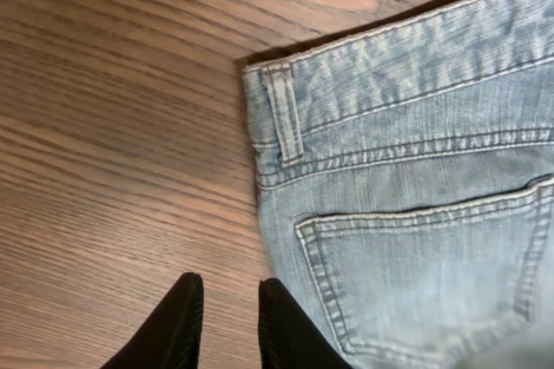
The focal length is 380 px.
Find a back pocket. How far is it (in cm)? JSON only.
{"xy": [424, 274], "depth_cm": 24.3}
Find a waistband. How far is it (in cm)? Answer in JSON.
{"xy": [521, 25], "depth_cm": 19.1}
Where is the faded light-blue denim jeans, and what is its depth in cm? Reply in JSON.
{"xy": [429, 125], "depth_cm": 20.9}
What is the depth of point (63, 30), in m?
0.188
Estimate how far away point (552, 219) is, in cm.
23.1
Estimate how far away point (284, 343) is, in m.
0.061
